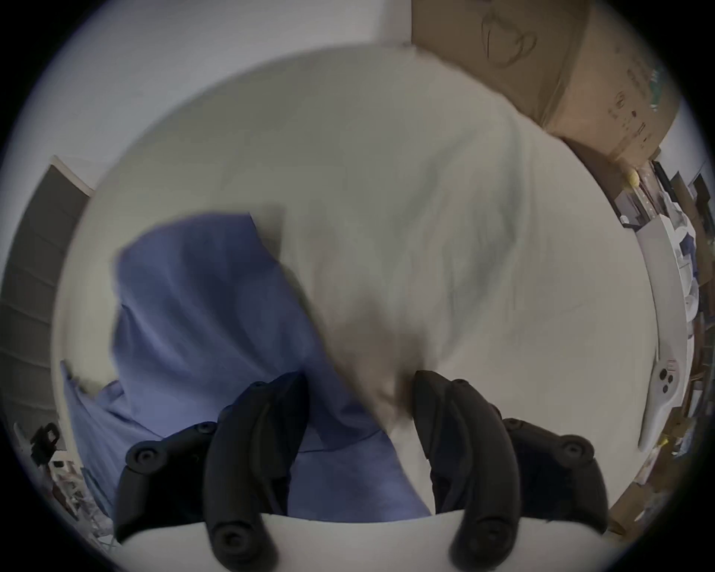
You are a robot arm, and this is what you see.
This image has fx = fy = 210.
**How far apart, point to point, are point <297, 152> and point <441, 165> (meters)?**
Somewhere around 0.098 m.

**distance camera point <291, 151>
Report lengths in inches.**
I'd say 5.0 in.

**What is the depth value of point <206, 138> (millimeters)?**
Estimated at 150 mm.

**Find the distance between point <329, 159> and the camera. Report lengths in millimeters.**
Depth: 121 mm.

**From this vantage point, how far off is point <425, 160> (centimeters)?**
Point <425, 160> sits about 11.8 cm away.

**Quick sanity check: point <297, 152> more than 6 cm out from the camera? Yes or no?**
Yes

